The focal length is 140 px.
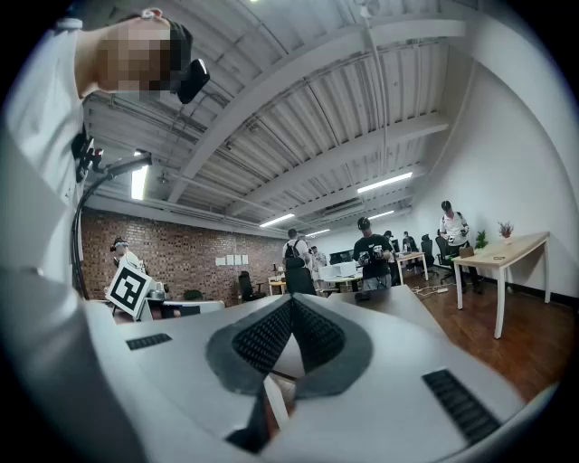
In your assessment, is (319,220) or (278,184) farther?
(319,220)

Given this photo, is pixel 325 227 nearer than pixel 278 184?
No

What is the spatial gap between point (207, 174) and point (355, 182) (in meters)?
3.629

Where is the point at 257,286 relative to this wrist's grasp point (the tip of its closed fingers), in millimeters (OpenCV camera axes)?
(-1155, 2005, 4353)

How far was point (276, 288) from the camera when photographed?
192.79 inches

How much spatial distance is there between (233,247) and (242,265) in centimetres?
66.6

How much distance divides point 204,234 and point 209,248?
397mm

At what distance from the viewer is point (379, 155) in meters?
2.370

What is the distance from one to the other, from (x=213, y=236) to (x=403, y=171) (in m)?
5.535

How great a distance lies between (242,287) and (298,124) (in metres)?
3.968

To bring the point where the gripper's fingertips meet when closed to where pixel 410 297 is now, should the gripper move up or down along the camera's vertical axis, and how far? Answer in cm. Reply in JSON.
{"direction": "down", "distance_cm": 47.8}

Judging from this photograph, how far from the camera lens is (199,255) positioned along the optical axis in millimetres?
3127

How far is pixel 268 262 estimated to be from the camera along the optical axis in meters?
5.224

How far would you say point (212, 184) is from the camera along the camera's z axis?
2737mm

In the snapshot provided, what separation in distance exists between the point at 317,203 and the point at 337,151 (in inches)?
81.96

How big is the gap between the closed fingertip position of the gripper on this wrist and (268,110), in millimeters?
2043

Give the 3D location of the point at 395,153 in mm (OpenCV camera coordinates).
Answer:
(2292, -1618, 2316)

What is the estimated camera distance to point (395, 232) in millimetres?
4743

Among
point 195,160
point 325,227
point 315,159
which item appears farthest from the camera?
point 325,227

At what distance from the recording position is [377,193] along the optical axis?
164.98 inches

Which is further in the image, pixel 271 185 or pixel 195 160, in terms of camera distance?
pixel 271 185

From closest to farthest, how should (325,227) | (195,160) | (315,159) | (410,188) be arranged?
(195,160) → (315,159) → (410,188) → (325,227)

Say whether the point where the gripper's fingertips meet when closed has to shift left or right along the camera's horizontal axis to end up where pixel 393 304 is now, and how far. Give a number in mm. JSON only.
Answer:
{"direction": "right", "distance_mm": 752}

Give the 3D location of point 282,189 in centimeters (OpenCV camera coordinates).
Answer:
(-16.7, -79.5, 278.4)

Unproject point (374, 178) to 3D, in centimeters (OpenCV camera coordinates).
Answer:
(226.0, -132.3, 324.2)

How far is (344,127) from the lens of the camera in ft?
5.863

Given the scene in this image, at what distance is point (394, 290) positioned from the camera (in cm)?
100.8
